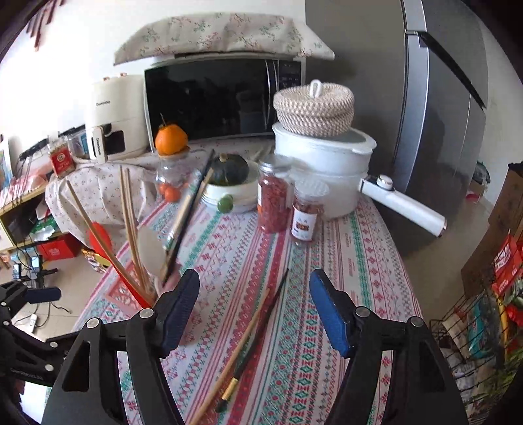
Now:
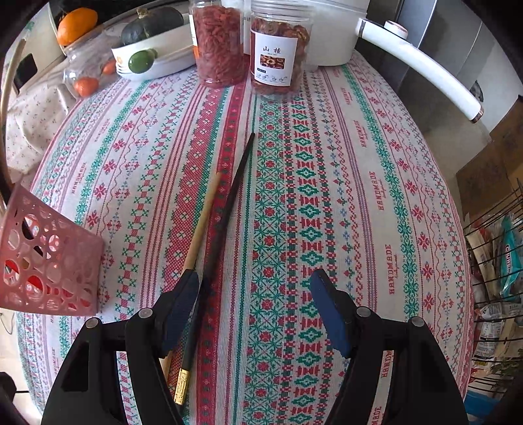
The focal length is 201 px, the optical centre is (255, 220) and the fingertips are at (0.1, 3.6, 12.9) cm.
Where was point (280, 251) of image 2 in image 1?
[295, 328]
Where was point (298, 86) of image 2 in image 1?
[317, 236]
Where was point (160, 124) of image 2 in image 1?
[233, 252]
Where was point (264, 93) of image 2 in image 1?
[296, 242]
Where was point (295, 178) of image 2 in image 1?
[307, 295]
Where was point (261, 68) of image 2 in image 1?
[296, 229]
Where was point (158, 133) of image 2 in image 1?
[232, 257]
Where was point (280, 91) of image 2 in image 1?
[305, 242]
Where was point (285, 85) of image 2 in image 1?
[308, 239]
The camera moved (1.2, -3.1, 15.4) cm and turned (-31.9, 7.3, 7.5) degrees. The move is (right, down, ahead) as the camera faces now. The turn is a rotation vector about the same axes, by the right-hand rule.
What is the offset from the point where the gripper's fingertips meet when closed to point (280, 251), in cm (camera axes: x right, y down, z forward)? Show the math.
In image 1: (295, 328)
Lens distortion: too large to triangulate
Depth by eye ≈ 13.7 cm
Right of the camera = (x − centre x) × depth / focal length = (280 − 255) × 13.7 / 201 = 1.7 cm
Down from the camera = (y − centre y) × depth / focal length = (251 − 220) × 13.7 / 201 = 2.1 cm
Offset = (right, down, depth) − fingertips = (1.7, 2.1, 13.7) − (0.1, 3.6, 12.9) = (1.6, -1.5, 0.8) cm
Between the fingers? maybe
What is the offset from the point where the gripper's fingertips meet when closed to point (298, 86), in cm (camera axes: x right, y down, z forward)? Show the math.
In image 1: (317, 236)
Lens distortion: too large to triangulate
Depth by eye ≈ 18.2 cm
Right of the camera ≈ 4.7 cm
Down from the camera ≈ -14.9 cm
Offset = (right, down, depth) − fingertips = (4.7, -14.9, 18.2) − (0.1, 3.6, 12.9) = (4.6, -18.5, 5.3) cm
Between the fingers? no
